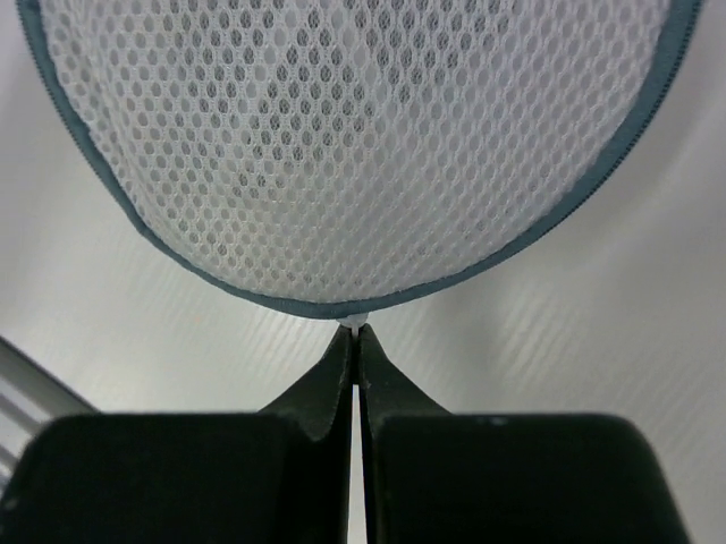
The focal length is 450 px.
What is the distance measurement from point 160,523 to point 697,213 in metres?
0.209

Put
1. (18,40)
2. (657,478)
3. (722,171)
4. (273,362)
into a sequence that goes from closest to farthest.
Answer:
(657,478) < (722,171) < (273,362) < (18,40)

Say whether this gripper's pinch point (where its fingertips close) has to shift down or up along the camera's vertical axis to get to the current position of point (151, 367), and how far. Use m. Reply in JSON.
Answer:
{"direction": "down", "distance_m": 0.032}

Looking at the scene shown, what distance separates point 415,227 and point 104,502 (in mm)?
96

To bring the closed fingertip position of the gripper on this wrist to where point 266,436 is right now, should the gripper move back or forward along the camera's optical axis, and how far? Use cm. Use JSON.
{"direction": "back", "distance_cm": 11.5}

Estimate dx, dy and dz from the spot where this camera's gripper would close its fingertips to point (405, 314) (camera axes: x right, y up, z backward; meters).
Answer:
(0.023, 0.002, -0.057)

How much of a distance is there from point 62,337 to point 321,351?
162 mm

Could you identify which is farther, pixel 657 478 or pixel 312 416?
pixel 312 416

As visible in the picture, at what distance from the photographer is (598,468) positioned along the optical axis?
1.24 inches

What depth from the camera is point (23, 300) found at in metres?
0.265

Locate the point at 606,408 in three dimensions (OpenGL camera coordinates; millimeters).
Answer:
(104, -57, -186)

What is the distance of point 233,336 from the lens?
0.230 metres

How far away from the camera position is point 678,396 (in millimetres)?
179

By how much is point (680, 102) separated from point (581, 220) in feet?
0.188

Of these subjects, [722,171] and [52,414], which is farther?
[52,414]

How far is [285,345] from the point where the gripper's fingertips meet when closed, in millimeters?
83

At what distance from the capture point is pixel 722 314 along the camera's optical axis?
17.3 cm

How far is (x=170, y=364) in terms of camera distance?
0.241m

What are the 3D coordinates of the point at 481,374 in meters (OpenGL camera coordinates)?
(0.054, -0.046, -0.199)

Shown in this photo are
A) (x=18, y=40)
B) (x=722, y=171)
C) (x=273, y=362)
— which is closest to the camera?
(x=722, y=171)

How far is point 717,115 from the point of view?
169 millimetres

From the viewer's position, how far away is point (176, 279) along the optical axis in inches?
9.29

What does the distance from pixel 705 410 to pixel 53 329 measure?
33.2 centimetres

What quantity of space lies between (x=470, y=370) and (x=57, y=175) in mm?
250

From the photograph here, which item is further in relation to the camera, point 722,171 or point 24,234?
point 24,234

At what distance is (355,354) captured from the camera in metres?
0.120

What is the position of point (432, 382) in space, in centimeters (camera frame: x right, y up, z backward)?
(3.3, -5.1, -20.5)
